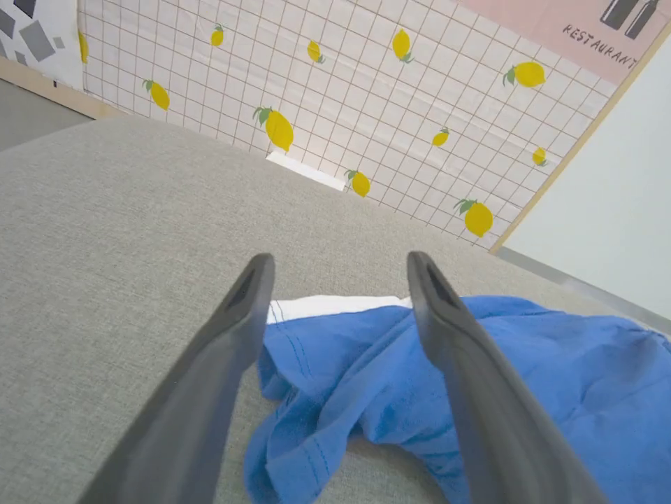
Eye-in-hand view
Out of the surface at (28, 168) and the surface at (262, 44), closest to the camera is the surface at (28, 168).
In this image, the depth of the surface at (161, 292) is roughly 0.220 m.
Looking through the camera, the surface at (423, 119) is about 0.810 m away.
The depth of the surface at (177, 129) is 0.419 m.
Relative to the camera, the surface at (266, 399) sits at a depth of 0.195 m.
